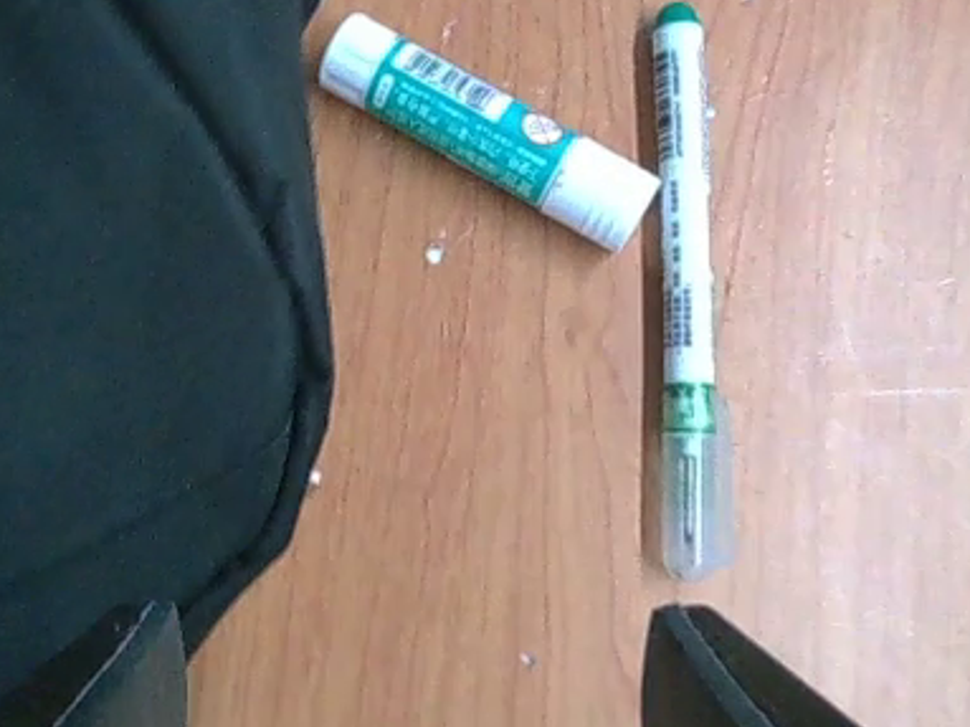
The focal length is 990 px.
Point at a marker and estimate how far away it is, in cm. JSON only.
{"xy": [700, 520], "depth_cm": 21.7}
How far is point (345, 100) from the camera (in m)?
0.238
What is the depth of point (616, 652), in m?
0.221
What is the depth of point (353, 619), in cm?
22.4
